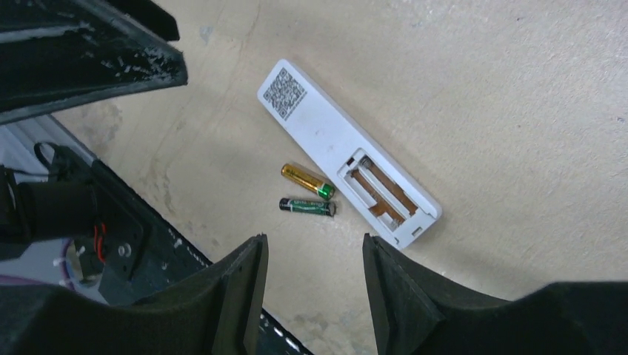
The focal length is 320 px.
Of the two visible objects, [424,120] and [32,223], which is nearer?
[424,120]

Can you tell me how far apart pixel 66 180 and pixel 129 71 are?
359 mm

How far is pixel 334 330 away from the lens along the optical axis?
0.763 ft

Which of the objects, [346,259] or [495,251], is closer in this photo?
[495,251]

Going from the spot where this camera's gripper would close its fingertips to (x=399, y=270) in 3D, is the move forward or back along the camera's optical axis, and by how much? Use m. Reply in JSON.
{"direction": "back", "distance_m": 0.053}

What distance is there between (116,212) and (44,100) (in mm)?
266

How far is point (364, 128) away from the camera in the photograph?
21.7 centimetres

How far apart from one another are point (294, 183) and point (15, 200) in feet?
0.872

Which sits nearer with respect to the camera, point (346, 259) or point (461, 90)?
point (461, 90)

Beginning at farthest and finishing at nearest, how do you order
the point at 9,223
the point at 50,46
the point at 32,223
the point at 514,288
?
1. the point at 32,223
2. the point at 9,223
3. the point at 514,288
4. the point at 50,46

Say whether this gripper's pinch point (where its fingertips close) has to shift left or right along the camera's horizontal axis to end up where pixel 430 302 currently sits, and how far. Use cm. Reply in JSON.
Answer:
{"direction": "right", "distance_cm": 2.6}

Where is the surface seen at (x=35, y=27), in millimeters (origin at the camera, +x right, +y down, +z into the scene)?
(-89, -48, 100)

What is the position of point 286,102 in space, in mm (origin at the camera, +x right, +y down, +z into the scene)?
(-23, -55, 221)

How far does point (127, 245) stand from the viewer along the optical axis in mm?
331

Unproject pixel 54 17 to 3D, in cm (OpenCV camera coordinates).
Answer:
(-8.4, -5.2, 10.1)

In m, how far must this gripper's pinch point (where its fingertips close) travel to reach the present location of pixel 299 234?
0.098

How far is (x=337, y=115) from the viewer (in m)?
0.203

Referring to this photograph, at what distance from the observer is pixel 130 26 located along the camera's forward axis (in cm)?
11.1

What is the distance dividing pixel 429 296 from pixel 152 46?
123mm

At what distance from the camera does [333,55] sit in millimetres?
227

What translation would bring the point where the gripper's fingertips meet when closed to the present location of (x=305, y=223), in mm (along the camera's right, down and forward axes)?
(-9, 5, 93)

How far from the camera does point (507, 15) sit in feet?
0.576

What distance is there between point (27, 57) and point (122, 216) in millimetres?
269

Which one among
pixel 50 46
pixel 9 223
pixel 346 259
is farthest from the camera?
pixel 9 223

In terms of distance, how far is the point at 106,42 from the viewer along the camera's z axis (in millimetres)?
110

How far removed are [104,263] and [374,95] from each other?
346 mm

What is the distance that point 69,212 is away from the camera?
326mm
